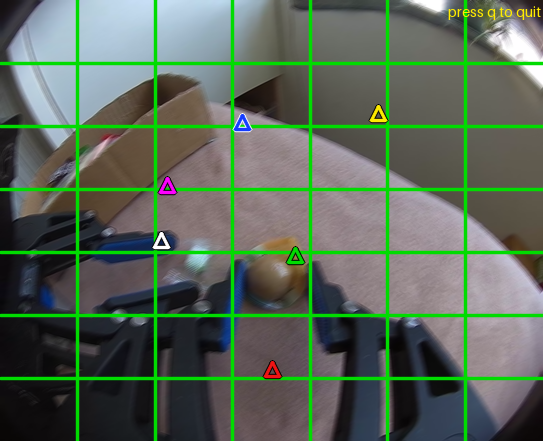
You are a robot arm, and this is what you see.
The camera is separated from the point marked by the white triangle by 0.12 m.
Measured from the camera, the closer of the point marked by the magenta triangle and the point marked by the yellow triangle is the point marked by the magenta triangle.
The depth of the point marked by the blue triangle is 0.21 m.
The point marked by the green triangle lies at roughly 0.11 m from the camera.
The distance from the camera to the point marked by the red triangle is 0.09 m.
